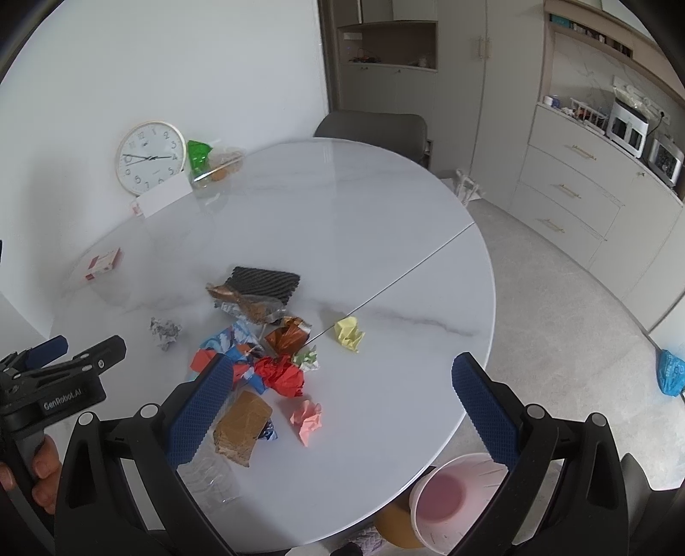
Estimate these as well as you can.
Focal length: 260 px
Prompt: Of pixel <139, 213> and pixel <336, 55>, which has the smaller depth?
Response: Pixel <139, 213>

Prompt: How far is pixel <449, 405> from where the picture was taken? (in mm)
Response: 301 millimetres

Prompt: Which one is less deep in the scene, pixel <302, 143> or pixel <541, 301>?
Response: Pixel <302, 143>

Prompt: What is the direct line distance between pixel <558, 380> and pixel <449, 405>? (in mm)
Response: 1167 millimetres

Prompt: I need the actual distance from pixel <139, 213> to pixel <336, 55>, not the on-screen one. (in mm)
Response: 2486 millimetres

